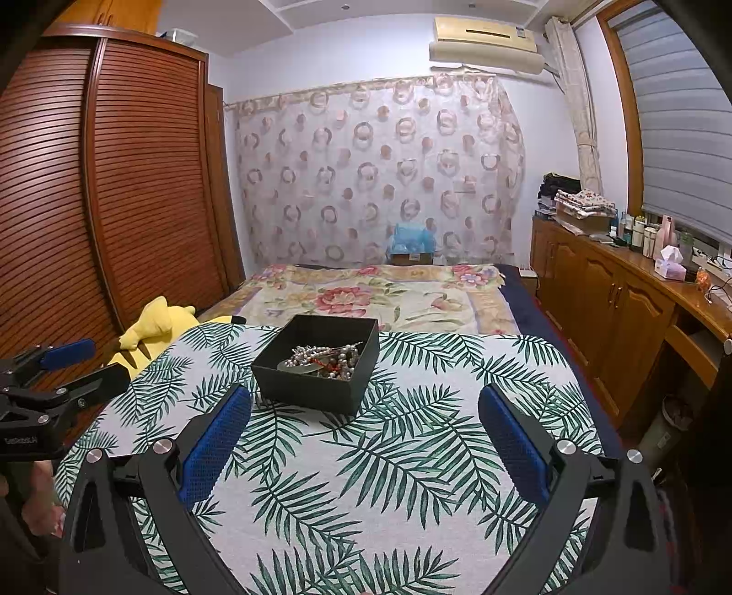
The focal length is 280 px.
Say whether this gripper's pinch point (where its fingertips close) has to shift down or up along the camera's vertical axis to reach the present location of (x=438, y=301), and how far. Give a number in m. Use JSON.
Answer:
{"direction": "up", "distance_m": 0.070}

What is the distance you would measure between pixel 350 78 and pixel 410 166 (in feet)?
2.918

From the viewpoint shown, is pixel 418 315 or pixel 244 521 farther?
pixel 418 315

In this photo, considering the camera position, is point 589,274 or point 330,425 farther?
point 589,274

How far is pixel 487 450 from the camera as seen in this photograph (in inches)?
9.49

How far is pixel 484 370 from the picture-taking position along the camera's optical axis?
35.0 cm

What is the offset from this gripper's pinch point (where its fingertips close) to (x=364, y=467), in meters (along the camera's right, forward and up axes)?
(-0.001, 0.115, -0.118)

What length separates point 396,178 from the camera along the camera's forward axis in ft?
6.455

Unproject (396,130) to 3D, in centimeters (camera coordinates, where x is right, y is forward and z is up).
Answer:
(24.1, 179.3, 133.6)

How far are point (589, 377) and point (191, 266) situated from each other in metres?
2.147

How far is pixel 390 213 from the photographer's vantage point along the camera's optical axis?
209.4 centimetres

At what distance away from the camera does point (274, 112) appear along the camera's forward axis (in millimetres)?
1821

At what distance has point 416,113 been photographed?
170.6 cm

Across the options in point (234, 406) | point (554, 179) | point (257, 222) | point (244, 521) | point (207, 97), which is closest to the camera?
point (234, 406)

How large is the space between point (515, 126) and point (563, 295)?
1.304 meters

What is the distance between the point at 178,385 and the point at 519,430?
0.456 meters

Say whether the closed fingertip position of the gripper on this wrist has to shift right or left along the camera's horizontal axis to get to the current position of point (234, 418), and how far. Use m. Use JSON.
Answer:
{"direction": "left", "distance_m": 0.047}

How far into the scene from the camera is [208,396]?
34.3 centimetres

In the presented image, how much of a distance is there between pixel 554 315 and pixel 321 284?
1.549 m

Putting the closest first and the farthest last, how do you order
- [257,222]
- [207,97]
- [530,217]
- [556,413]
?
[556,413] < [207,97] < [530,217] < [257,222]

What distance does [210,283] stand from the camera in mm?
1318

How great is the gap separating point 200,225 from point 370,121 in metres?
1.448

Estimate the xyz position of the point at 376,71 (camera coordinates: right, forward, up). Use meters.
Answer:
(0.097, 1.593, 1.830)

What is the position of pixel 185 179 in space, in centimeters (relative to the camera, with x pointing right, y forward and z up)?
(-85.8, 105.1, 62.3)

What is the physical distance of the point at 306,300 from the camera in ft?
4.297

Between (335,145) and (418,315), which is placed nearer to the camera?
(418,315)

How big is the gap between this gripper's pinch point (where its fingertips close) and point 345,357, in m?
0.223
